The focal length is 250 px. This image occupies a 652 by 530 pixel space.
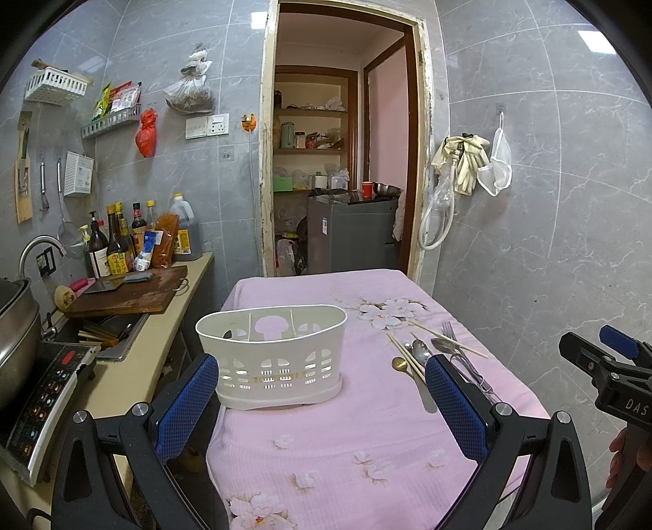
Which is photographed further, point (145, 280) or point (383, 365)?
point (145, 280)

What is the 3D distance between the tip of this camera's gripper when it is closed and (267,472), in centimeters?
20.6

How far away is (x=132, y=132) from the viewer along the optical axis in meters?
0.633

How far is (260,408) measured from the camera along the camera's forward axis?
31.1cm

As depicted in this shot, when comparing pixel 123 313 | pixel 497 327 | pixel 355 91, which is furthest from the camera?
pixel 355 91

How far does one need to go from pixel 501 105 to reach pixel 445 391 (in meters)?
1.067

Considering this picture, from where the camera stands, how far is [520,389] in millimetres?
301

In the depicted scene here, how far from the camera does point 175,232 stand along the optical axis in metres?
0.761

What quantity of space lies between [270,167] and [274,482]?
3.116 feet

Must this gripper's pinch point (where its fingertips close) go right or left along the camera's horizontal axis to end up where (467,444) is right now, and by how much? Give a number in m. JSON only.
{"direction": "right", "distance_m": 0.050}

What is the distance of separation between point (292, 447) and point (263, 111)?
1000mm

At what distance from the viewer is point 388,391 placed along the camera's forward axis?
34.3 cm

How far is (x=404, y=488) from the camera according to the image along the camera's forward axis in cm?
19.7

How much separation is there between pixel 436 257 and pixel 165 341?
1.189 meters

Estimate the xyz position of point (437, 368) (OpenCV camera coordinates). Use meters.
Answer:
(0.049, 0.036, 0.094)

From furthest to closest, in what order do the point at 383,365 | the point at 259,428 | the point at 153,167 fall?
the point at 153,167, the point at 383,365, the point at 259,428

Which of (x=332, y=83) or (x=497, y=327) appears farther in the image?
(x=332, y=83)

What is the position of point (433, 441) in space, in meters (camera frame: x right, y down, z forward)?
(0.142, 0.200, 0.251)

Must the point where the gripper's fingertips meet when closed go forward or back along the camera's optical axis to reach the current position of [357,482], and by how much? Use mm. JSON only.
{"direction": "forward", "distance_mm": 78}

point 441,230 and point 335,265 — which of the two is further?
point 335,265

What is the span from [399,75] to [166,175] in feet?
5.025

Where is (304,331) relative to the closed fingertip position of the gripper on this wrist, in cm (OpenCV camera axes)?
(-2.4, 3.1, 21.7)

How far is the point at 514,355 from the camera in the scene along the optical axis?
2.331 feet

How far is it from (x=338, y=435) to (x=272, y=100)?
1.035 m

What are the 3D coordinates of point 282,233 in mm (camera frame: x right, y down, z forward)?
(-341, -437, 2126)

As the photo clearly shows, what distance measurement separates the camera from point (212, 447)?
0.798 ft

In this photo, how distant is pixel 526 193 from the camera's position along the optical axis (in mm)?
600
